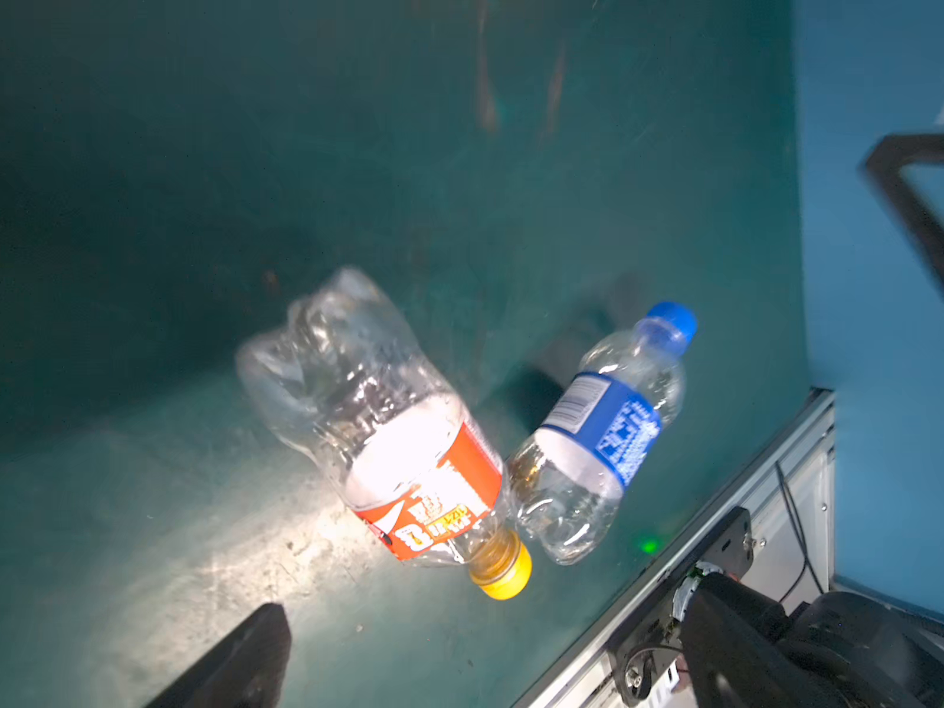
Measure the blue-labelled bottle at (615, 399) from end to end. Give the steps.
True size ≈ 15.8 cm
Opposite edges: (533, 537), (673, 303)
Size in pixels = sqrt((673 - 533)^2 + (537 - 303)^2) = 273 px
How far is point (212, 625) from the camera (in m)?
0.170
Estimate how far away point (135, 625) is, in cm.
15.7
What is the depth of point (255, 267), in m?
0.164
